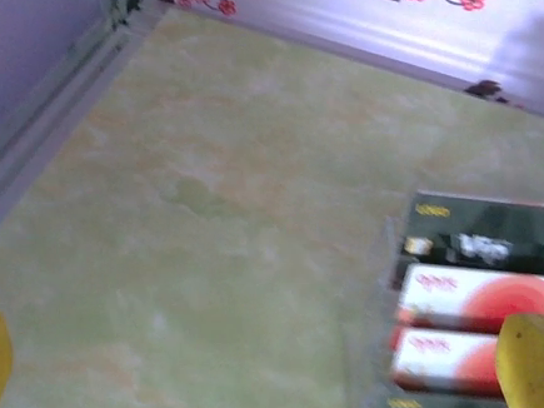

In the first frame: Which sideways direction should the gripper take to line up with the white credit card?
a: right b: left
a
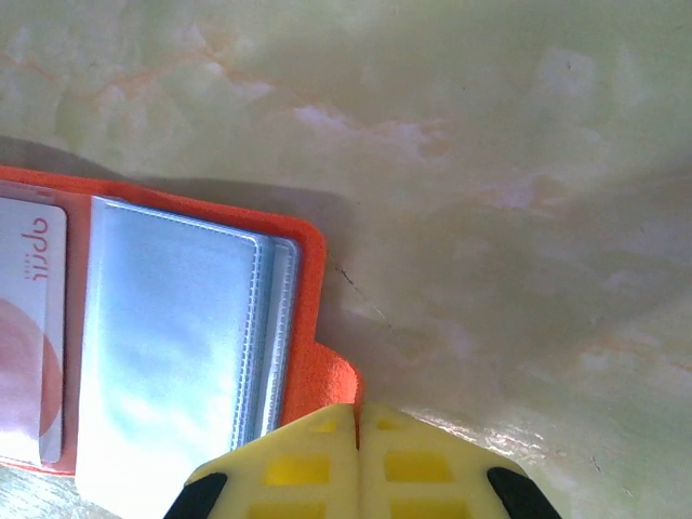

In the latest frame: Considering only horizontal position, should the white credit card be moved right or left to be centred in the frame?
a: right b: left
a
